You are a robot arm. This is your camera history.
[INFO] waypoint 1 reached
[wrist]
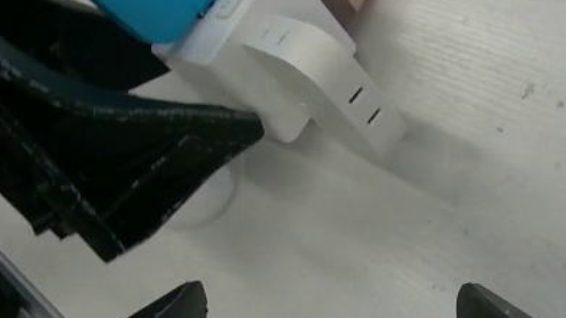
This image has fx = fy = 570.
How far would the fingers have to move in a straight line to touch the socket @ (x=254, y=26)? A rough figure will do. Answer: 5 inches
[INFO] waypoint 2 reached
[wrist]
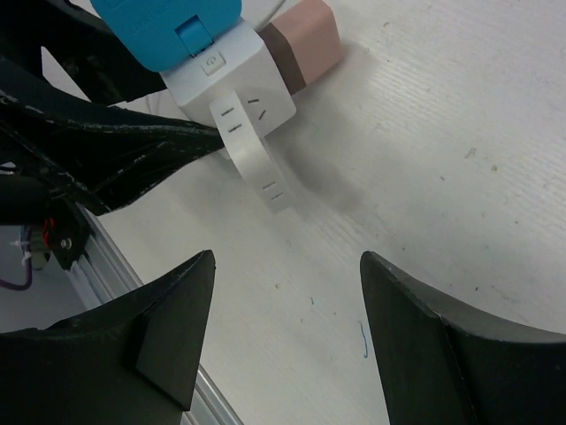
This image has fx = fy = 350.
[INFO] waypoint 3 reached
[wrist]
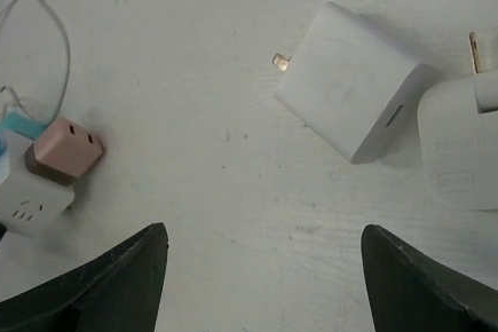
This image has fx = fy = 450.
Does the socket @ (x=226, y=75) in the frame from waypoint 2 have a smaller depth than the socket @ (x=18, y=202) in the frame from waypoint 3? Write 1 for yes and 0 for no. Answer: 1
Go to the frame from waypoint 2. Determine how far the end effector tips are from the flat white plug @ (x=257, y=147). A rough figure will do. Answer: 2 inches
